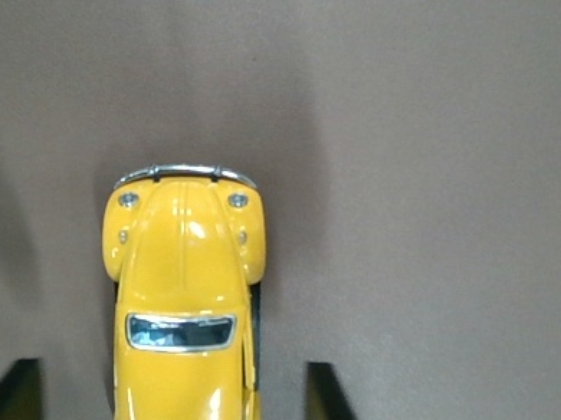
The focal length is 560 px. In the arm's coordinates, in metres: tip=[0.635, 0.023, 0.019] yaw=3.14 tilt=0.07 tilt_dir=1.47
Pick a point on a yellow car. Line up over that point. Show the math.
Yellow car: pixel (180, 337)
Going straight down, the gripper lands at: (178, 383)
Error right in the image ≈ 0.002 m
Error up in the image ≈ 0.022 m
Image right, in the arm's axes = (cos(yaw), sin(yaw)) = (cos(3.14), sin(3.14)) = (-1.000, 0.002)
Image up, in the arm's axes = (-sin(yaw), cos(yaw)) = (-0.002, -1.000)
Move = error right × image right + error up × image up = 0.002 × (-1.000, 0.002) + 0.022 × (-0.002, -1.000) = (-0.002, -0.022) m
Target = tip + move = (0.635, 0.023) + (-0.002, -0.022) = (0.633, 0.001) m
Distance to move = √((-0.002)² + (-0.022)²) = 0.022 m
Lined up before the move (within 0.02 m)? 0.022 ≥ 0.02, so no
